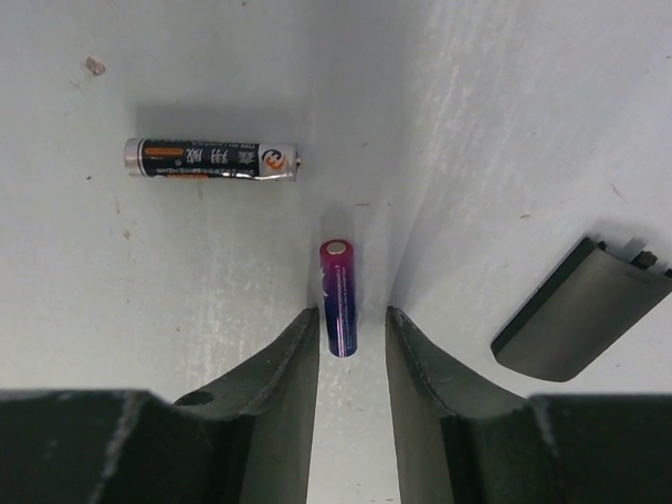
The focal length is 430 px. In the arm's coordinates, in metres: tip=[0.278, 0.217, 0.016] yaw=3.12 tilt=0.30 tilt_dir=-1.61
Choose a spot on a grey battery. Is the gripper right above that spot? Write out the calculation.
Grey battery: at (175, 159)
Spot straight below the gripper: (351, 317)
Error right in the image ~ -0.043 m
Error up in the image ~ 0.061 m
Image right, in the arm's axes = (cos(yaw), sin(yaw)) = (cos(3.12), sin(3.12)) = (-1.000, 0.022)
Image up, in the arm's axes = (-sin(yaw), cos(yaw)) = (-0.022, -1.000)
Move = error right * image right + error up * image up = -0.043 * (-1.000, 0.022) + 0.061 * (-0.022, -1.000) = (0.042, -0.062) m
Goal = tip + move = (0.278, 0.217) + (0.042, -0.062) = (0.320, 0.155) m
Length of the move = sqrt(0.042**2 + (-0.062)**2) = 0.075 m
Lined up (within 0.02 m)? 0.075 >= 0.02, so no
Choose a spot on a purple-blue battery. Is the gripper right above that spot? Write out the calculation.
Purple-blue battery: at (336, 251)
Spot straight below the gripper: (351, 317)
Error right in the image ~ -0.005 m
Error up in the image ~ 0.028 m
Image right, in the arm's axes = (cos(yaw), sin(yaw)) = (cos(3.12), sin(3.12)) = (-1.000, 0.022)
Image up, in the arm's axes = (-sin(yaw), cos(yaw)) = (-0.022, -1.000)
Move = error right * image right + error up * image up = -0.005 * (-1.000, 0.022) + 0.028 * (-0.022, -1.000) = (0.004, -0.028) m
Goal = tip + move = (0.278, 0.217) + (0.004, -0.028) = (0.282, 0.189) m
Length of the move = sqrt(0.004**2 + (-0.028)**2) = 0.028 m
Lined up (within 0.02 m)? 0.028 >= 0.02, so no
